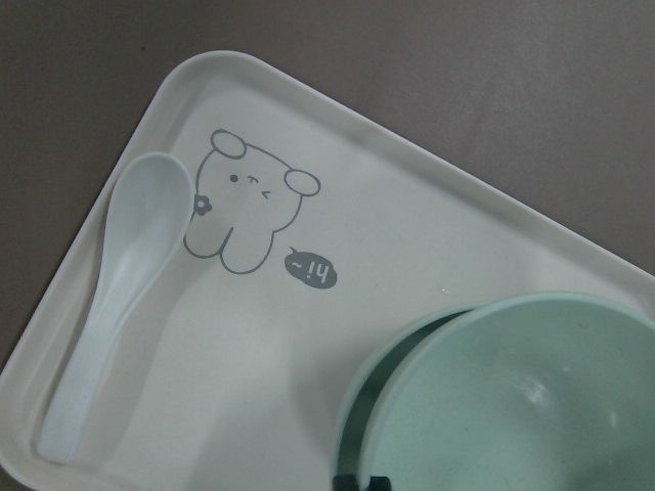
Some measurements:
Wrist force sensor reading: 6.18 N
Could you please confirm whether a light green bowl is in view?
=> Yes, there is.
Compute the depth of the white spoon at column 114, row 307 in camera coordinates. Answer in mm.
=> 215
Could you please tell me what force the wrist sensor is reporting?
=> The wrist force sensor is reporting 6.18 N.
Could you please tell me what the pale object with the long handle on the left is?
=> A white spoon.
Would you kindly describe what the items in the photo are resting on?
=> They are resting on a white tray with rounded corners, which sits on a plain brownish-grey surface.
